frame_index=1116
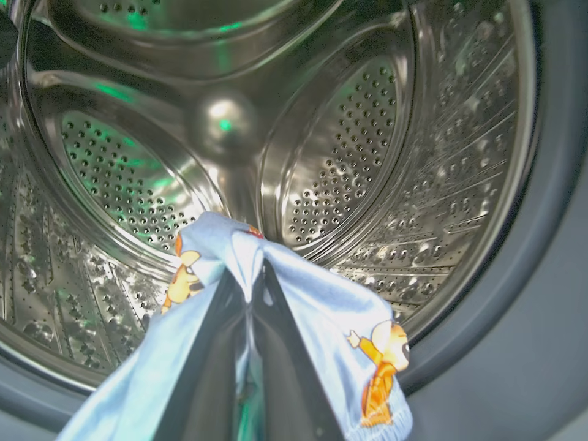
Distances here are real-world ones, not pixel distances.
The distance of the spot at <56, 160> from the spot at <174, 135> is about 6.3 inches.
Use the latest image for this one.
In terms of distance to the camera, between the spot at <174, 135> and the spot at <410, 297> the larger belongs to the spot at <174, 135>.
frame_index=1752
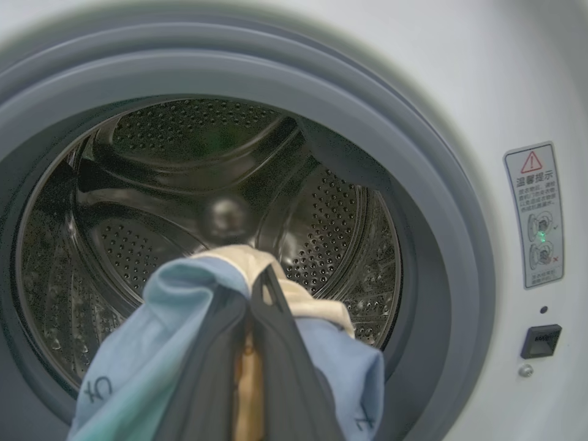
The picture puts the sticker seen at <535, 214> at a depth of 6.4 inches.
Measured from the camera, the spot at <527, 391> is 8.0 inches away.
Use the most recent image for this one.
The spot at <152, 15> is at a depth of 4.1 inches.
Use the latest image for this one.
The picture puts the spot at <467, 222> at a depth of 6.2 inches.
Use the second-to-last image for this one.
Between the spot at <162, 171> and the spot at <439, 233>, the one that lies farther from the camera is the spot at <162, 171>.
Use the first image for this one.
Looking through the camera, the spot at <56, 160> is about 14.3 inches away.
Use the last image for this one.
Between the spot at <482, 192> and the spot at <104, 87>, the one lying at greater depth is the spot at <482, 192>.
